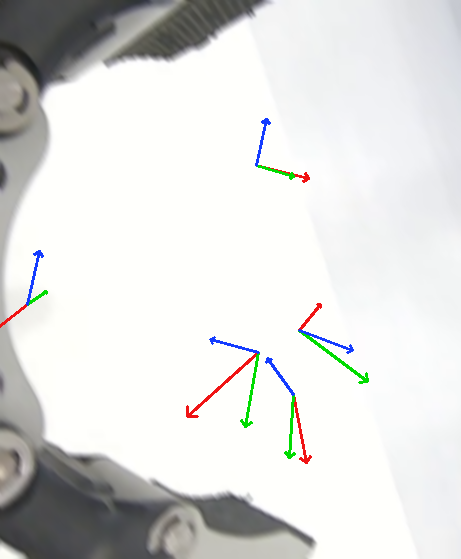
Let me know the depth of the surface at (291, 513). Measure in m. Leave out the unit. 0.449
